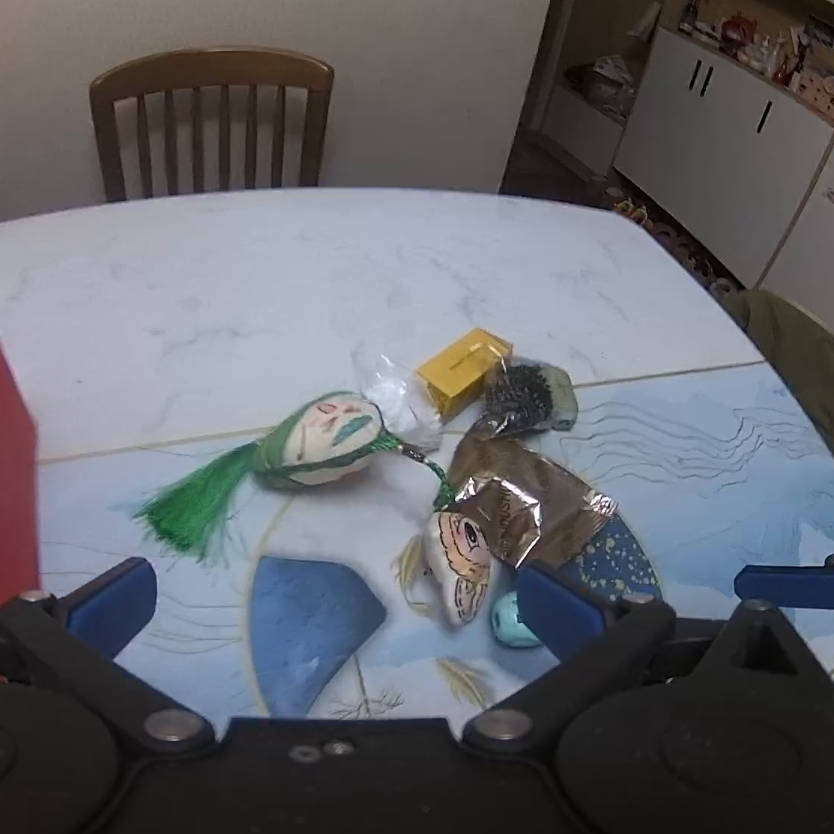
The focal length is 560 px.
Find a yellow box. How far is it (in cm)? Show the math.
Pixel: (454, 378)
Opposite edges: (451, 345), (482, 389)
Size in pixels = √((482 - 451)² + (389 - 345)²) = 54 px
Physical size ≈ 3.5 cm
Depth = focal length · physical size / size in pixels = 560 · 3.5 / 54 = 36.3 cm
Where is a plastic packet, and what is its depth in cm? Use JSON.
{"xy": [529, 394], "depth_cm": 34.4}
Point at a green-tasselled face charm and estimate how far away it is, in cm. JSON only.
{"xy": [324, 441], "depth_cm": 28.3}
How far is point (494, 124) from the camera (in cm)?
117.6
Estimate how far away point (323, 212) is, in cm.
50.5
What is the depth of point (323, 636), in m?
0.263
